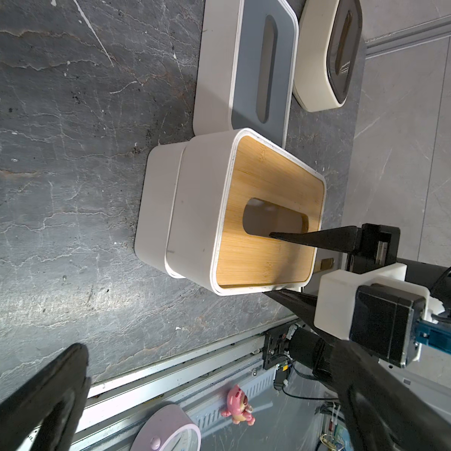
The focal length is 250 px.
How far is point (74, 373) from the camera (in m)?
0.087
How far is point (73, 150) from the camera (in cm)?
21.6
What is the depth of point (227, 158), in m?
0.186
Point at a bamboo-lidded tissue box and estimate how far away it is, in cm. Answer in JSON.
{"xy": [228, 190], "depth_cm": 18.7}
